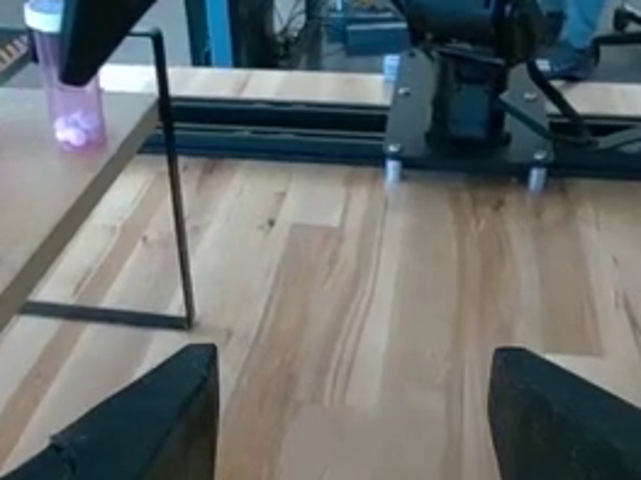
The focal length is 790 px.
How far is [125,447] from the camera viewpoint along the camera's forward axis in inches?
2.86

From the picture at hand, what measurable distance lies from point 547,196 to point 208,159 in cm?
26.7

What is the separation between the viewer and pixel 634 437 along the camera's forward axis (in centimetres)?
7.8

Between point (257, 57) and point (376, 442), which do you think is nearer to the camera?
point (376, 442)

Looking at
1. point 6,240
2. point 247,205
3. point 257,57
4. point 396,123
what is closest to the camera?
point 6,240

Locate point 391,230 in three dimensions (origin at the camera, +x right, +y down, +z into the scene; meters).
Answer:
(0.049, -0.007, 0.552)

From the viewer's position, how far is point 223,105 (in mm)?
681

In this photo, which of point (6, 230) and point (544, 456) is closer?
point (544, 456)

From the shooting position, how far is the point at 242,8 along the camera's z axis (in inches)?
69.16

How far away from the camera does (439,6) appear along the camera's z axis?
0.556 metres

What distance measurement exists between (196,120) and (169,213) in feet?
0.457

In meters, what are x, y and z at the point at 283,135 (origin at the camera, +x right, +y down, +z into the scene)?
(-0.030, -0.084, 0.635)

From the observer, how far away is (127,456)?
0.071 m

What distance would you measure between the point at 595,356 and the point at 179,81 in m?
0.492

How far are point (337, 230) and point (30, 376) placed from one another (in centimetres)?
22.6

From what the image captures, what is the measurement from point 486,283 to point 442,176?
0.448 ft

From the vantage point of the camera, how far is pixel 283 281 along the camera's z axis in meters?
0.506

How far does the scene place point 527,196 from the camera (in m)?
0.586

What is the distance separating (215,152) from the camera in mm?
645

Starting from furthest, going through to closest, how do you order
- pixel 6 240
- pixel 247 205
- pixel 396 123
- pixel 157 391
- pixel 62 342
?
pixel 396 123 → pixel 247 205 → pixel 62 342 → pixel 6 240 → pixel 157 391

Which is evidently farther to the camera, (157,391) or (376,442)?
(376,442)

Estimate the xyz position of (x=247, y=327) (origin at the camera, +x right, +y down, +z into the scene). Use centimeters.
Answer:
(-4.4, 5.2, 46.8)

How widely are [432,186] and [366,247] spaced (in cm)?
9.4
